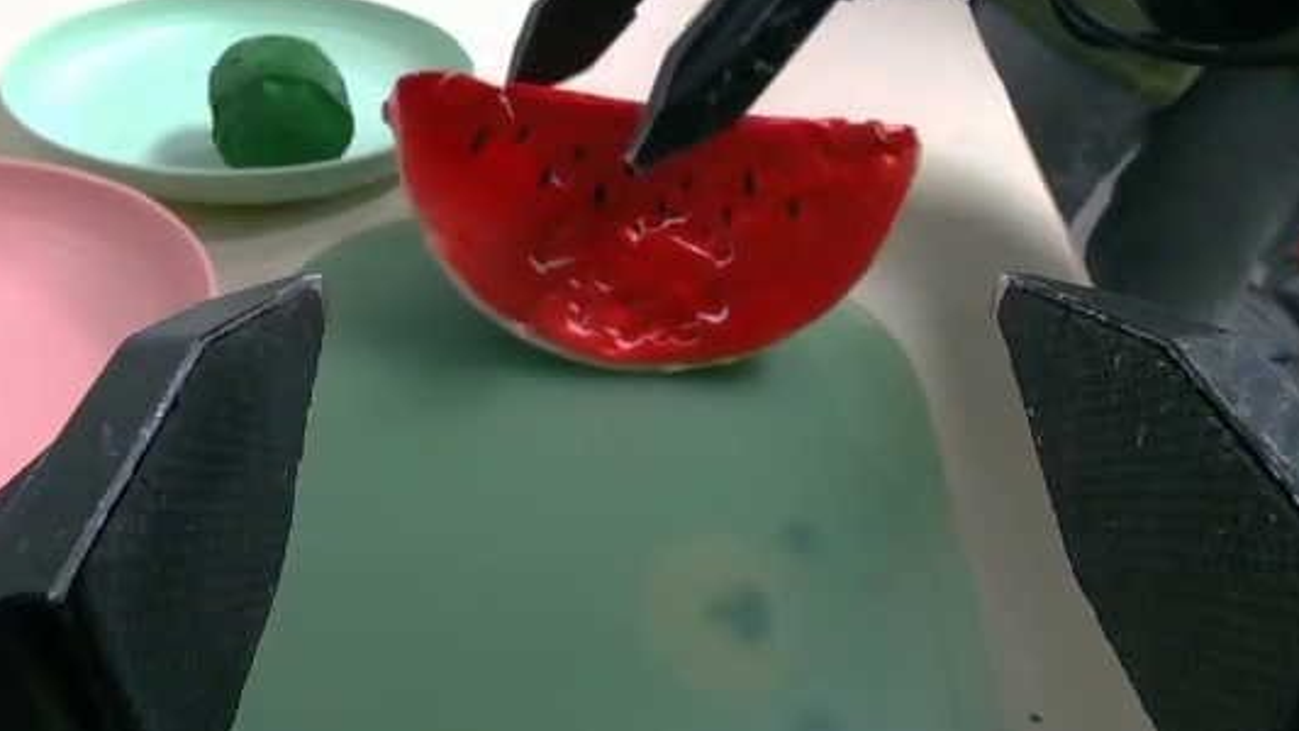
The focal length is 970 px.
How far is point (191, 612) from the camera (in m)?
0.068
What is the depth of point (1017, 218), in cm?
40.5
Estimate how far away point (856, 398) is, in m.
0.293
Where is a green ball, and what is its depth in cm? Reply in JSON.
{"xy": [279, 98], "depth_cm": 35.3}
